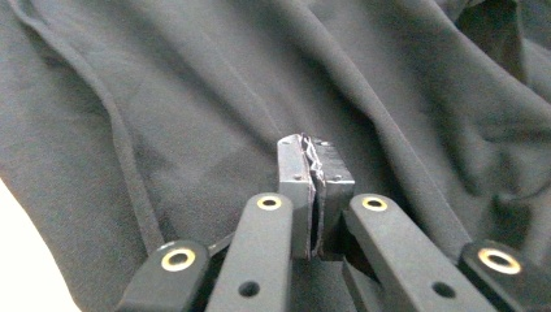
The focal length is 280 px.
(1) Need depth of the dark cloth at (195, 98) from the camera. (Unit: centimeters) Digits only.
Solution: 16.7
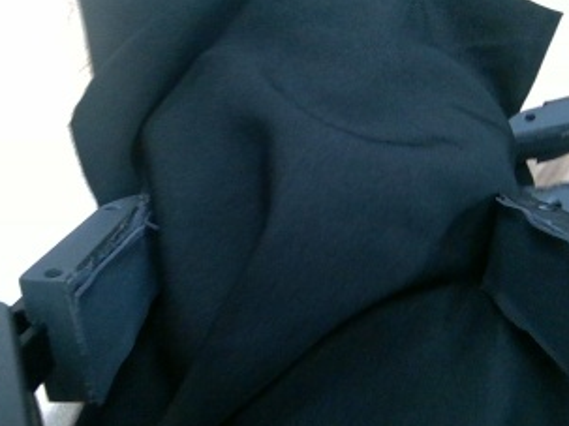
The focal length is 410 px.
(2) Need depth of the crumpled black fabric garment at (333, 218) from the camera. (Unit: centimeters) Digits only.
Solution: 8.4
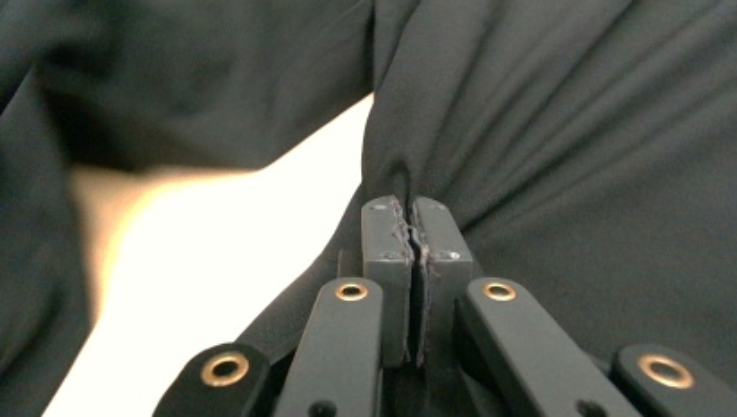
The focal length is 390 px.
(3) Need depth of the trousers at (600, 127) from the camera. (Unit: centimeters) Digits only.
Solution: 15.5
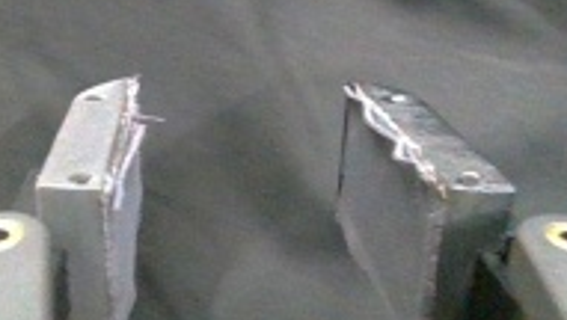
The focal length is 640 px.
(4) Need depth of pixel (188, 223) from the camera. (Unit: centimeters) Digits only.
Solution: 16.2
